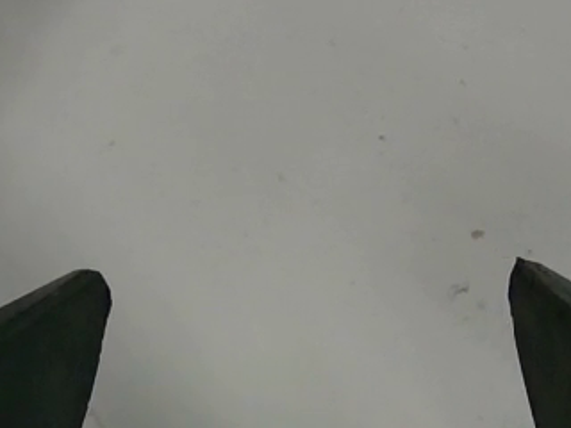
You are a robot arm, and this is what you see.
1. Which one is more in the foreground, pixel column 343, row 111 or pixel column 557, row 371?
Pixel column 557, row 371.
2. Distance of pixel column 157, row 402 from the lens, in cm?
35.7cm.
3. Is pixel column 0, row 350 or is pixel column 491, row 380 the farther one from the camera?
Pixel column 491, row 380.
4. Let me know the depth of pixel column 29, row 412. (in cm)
11.6cm.
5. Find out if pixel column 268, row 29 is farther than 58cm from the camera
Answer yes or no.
No.
